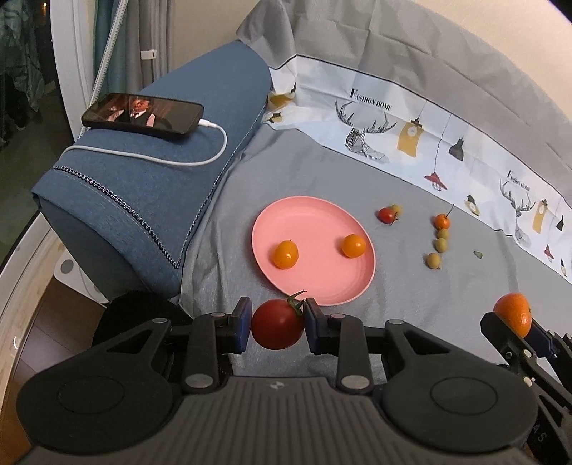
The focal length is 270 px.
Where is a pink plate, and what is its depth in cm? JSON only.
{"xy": [315, 279], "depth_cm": 38.6}
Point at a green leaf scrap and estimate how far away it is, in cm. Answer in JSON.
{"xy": [477, 254], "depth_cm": 50.4}
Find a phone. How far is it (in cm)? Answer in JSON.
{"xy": [143, 113], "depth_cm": 27.7}
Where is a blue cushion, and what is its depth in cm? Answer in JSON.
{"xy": [161, 172], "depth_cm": 26.6}
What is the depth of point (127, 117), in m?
0.27
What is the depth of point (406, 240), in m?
0.48
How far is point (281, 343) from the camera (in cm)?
13.6
